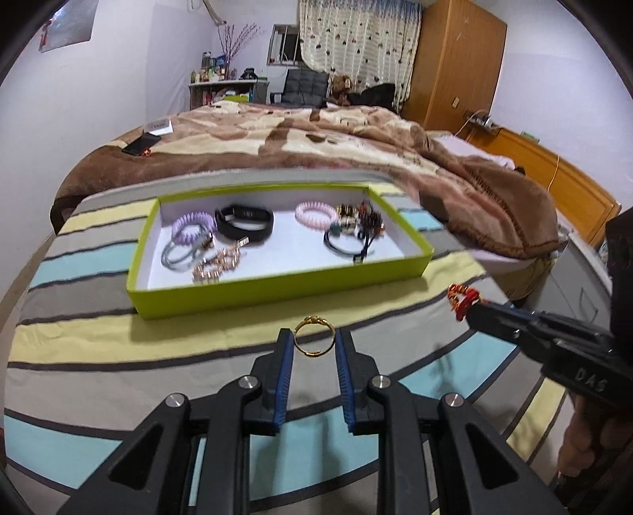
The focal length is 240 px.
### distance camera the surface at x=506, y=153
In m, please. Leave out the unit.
1.103

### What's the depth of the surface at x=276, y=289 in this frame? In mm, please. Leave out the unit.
183

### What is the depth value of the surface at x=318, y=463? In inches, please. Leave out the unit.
4.4

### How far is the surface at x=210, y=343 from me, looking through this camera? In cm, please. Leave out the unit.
15.8

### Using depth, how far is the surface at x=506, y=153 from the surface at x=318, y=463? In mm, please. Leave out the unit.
1872

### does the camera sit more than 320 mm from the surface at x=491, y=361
no

